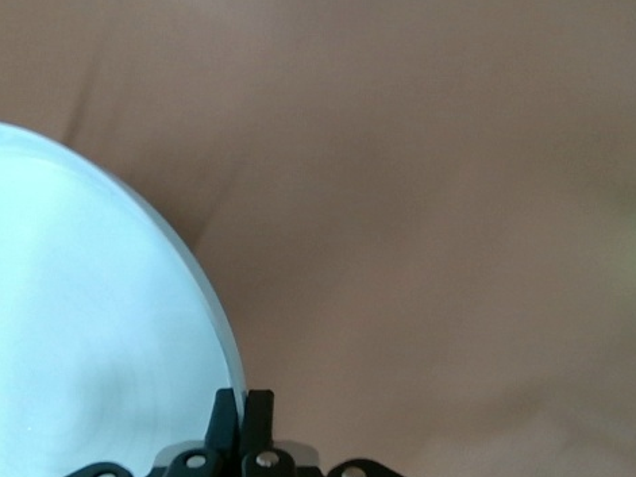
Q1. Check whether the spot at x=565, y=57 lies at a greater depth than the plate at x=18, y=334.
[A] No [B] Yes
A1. B

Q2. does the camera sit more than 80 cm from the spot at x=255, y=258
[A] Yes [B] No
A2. B

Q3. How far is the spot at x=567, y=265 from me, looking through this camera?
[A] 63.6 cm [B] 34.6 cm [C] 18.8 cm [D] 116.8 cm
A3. A

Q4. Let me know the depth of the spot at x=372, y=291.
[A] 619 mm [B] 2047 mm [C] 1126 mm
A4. A

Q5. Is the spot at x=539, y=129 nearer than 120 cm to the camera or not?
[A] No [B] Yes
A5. B

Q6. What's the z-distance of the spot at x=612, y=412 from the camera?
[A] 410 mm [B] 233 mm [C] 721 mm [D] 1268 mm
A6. C

